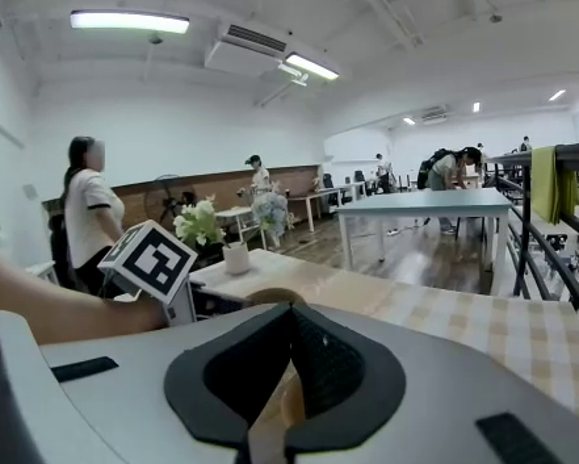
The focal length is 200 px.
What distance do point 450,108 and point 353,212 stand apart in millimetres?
5480

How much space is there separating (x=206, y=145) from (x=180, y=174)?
26.39 inches

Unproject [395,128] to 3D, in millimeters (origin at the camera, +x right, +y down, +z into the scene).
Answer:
(3265, -3106, 5121)

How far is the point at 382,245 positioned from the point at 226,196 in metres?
2.596

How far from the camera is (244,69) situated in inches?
86.73

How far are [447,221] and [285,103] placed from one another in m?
3.907

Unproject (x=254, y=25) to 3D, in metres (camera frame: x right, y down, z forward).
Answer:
(-0.485, -2.694, 1.801)

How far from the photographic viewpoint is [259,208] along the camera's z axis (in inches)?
22.06

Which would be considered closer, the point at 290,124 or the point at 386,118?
the point at 386,118

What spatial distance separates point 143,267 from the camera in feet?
0.538

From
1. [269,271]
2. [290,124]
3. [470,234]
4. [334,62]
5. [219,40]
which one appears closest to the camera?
[269,271]

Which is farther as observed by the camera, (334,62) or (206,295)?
(334,62)

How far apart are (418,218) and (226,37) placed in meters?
4.029

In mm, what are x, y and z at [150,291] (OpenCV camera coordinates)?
(-127, 57, 161)

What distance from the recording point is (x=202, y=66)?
2.379 m

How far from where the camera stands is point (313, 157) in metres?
4.566

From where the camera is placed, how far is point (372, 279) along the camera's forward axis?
18.89 inches

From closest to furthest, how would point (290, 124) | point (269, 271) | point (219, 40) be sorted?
point (269, 271) → point (219, 40) → point (290, 124)

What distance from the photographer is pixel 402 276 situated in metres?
1.723

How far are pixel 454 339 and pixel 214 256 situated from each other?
119.89 inches

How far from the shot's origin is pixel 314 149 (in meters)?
4.563

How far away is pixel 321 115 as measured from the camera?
4.366 metres

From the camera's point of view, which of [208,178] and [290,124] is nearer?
[208,178]
